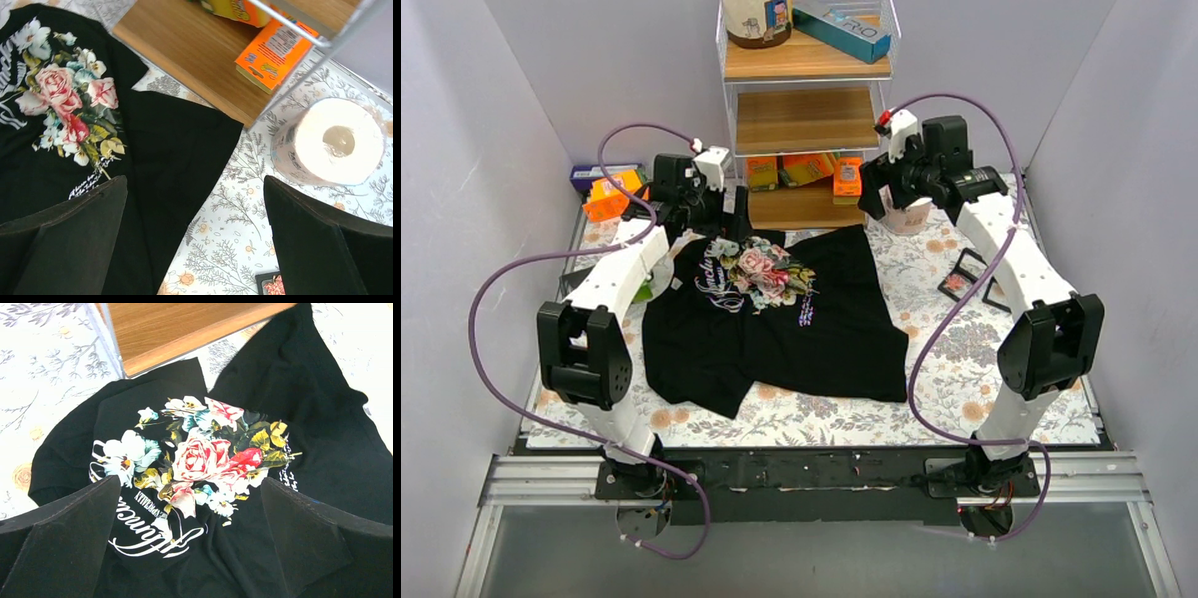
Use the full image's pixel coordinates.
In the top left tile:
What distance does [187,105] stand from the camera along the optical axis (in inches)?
15.82

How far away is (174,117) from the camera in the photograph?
15.69 inches

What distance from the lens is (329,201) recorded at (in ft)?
1.264

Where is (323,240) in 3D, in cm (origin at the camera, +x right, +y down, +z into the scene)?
(4.2, 3.0, 7.8)

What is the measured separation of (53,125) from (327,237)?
43.4 centimetres

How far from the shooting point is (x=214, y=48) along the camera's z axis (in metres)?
0.406

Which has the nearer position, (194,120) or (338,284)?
(338,284)

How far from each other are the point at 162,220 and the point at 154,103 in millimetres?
190

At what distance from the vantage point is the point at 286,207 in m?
0.111

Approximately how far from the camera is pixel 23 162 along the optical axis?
15.24 inches

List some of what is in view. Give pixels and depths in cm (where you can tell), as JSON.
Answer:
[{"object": "paper roll", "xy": [334, 141], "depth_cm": 29.2}, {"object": "small black case", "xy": [275, 286]}]

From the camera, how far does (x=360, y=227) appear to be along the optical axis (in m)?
0.071

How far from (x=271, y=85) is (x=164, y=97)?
0.563 feet

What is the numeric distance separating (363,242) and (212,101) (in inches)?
13.87

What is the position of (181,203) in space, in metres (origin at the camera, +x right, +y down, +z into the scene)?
(-0.024, 0.083, 0.374)

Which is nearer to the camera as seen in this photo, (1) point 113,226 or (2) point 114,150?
(1) point 113,226

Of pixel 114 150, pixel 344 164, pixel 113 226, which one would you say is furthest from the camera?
pixel 114 150

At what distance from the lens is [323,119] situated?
296 mm
